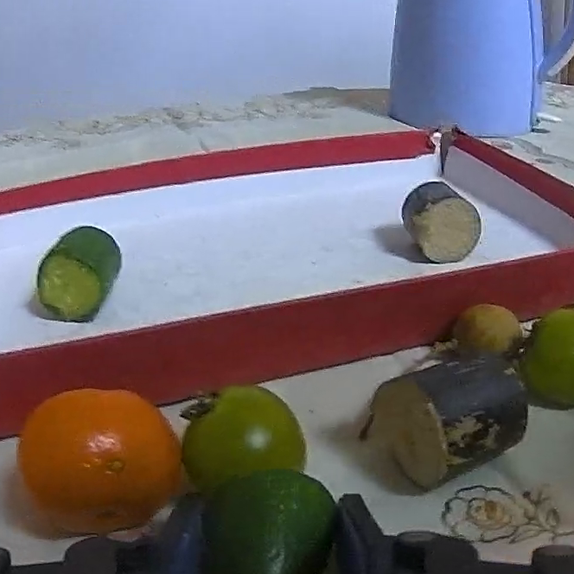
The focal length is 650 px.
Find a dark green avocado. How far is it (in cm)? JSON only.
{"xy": [268, 544], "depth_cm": 12.9}
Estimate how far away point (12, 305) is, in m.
0.29
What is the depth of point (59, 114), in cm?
120.1
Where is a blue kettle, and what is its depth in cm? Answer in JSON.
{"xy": [475, 29], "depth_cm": 51.5}
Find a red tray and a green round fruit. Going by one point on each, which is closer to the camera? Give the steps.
Red tray: pixel (294, 341), depth ≈ 22.5 cm
Green round fruit: pixel (244, 437), depth ≈ 16.7 cm
Depths: 16.7 < 22.5
Answer: green round fruit
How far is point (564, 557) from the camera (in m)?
0.09
